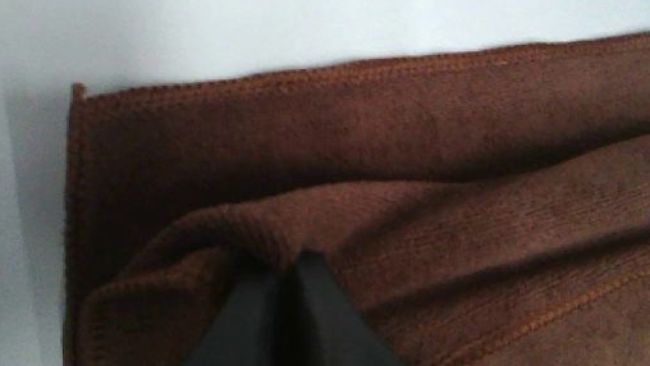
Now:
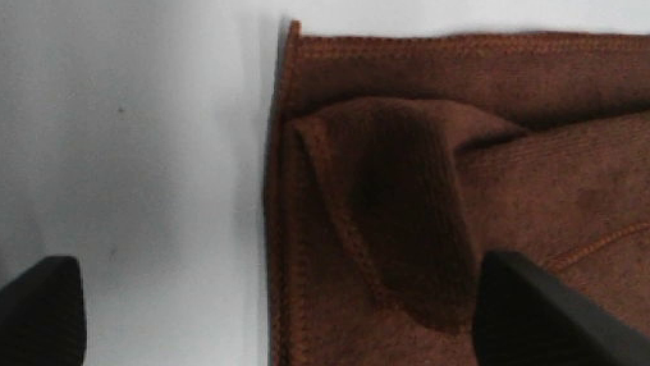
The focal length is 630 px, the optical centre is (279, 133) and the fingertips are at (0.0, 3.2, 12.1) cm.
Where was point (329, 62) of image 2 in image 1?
[113, 121]
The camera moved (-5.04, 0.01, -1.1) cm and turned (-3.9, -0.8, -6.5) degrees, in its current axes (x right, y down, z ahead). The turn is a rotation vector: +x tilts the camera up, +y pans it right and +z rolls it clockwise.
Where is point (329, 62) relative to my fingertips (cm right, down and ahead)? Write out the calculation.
Match in image 1: (113, 121)
Lens distortion: small
Corrected for the turn = (113, 121) rotated by (3.9, 0.8, 6.5) degrees = (126, 60)
Parallax in x = 126 - 329 = -203 px
Pixels from centre = 126 - 279 = -153 px
Depth = (focal length * move right - pixels from centre * move ahead) / parallax = (630 * (-5.04) - (-153) * (-1.1)) / (-203) = (-3175.2 - 168.3) / (-203) = -3343.5 / (-203) = 16.5 cm
Right of the camera = (x - centre x) * depth / focal length = (329 - 279) * 16.5 / 630 = 1.3 cm
Down from the camera = (y - centre y) * depth / focal length = (62 - 133) * 16.5 / 630 = -1.9 cm
Offset = (right, down, depth) - fingertips = (1.3, -1.9, 16.5) - (0.0, 3.2, 12.1) = (1.3, -5.1, 4.4) cm
Between the fingers? no
